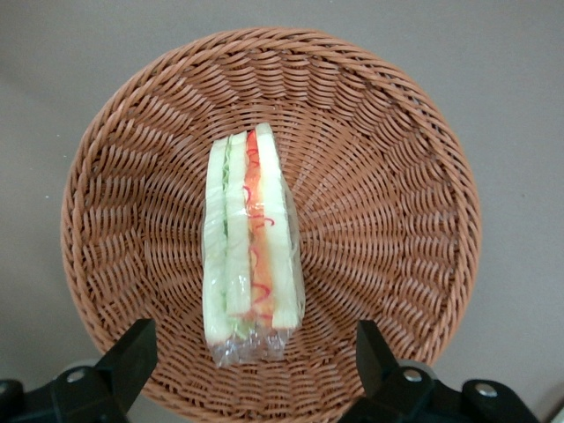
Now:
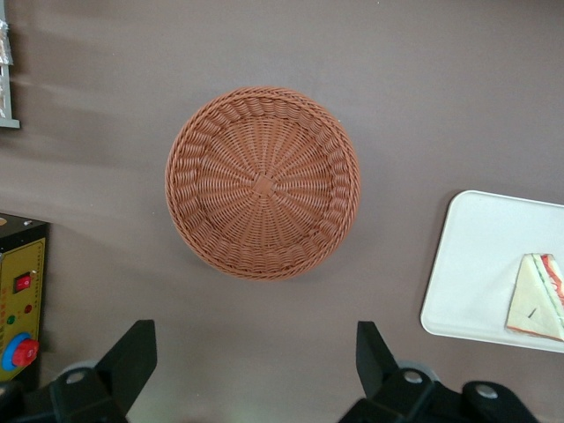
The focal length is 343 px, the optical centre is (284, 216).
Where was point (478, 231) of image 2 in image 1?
out of view
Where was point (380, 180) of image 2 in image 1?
[471, 312]
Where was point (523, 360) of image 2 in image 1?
out of view
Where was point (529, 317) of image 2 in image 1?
out of view
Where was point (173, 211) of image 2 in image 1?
[68, 215]
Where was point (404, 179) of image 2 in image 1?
[512, 328]
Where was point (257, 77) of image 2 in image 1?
[346, 40]
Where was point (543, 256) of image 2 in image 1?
out of view
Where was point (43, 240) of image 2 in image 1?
out of view
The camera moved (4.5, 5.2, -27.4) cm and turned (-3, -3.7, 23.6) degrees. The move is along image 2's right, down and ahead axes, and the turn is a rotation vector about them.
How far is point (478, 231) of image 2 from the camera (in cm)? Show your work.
Same point in image 1: out of view, so can't triangulate
Depth ≈ 58.6 cm
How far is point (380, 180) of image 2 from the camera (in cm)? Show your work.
Same point in image 1: (471, 312)
Lens distortion: small
With the camera's turn undone = (471, 312) rotated by (3, 3.7, -23.6) degrees = (519, 207)
Shift in x = 519 - 380 = 139 px
Pixels from centre = 519 - 284 = 235 px
Depth = (focal length × move right - pixels from centre × move ahead) / shift = (343 × 4.5 - 235 × (-27.4)) / 139 = (1543.5 - (-6439)) / 139 = 7982.5 / 139 = 57.4 cm
